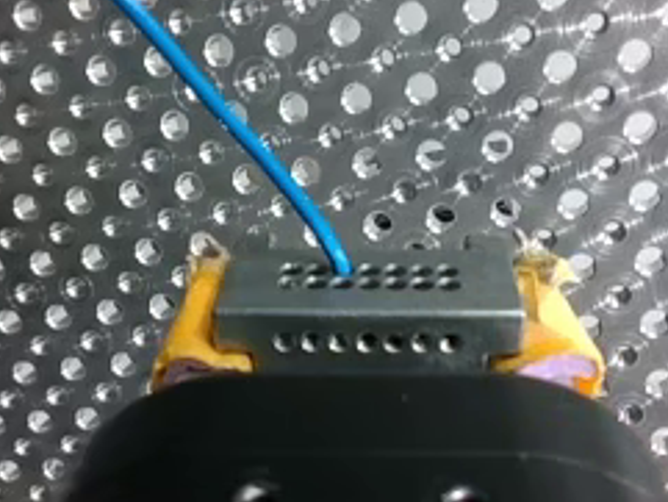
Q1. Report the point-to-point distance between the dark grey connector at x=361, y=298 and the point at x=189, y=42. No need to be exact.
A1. ~17cm

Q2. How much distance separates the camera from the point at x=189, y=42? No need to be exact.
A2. ~26cm

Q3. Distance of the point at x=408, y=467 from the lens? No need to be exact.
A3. ~8cm

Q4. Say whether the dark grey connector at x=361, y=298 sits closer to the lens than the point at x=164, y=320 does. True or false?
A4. true

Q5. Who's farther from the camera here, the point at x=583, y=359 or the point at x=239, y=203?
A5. the point at x=239, y=203

